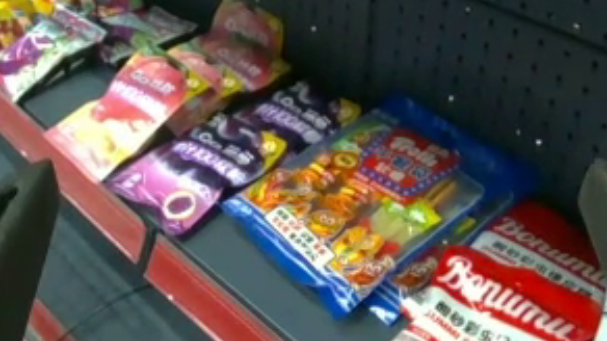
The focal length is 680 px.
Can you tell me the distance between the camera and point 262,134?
28.16 inches

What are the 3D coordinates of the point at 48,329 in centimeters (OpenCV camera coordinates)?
(-39.4, 24.9, 103.3)

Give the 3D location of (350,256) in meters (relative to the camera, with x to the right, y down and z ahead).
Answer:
(0.039, 0.073, 0.569)

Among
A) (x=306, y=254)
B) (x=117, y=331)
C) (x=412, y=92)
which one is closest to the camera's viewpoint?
(x=306, y=254)

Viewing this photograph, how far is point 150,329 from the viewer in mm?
1020

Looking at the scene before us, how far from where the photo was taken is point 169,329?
3.339 ft

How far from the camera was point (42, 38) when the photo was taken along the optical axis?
830 millimetres

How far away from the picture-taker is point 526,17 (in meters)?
0.599

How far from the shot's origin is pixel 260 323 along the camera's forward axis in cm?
56.0

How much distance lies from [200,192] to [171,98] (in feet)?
0.434

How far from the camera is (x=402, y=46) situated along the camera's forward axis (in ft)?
2.336

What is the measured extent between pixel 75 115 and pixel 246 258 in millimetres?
289

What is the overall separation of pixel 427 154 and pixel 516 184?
8.6cm

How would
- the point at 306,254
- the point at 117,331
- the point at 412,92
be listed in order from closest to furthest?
the point at 306,254 → the point at 412,92 → the point at 117,331

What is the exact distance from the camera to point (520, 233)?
61.3cm

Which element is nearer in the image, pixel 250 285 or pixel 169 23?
pixel 250 285

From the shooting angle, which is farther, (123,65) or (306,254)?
(123,65)

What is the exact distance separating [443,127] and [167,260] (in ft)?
0.974

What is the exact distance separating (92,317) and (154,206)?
48.3 cm

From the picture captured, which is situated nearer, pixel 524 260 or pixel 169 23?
pixel 524 260

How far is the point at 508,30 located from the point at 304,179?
221 mm

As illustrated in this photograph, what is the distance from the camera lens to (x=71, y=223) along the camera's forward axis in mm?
1165

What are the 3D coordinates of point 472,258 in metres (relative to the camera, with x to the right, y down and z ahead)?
(0.137, 0.073, 0.557)
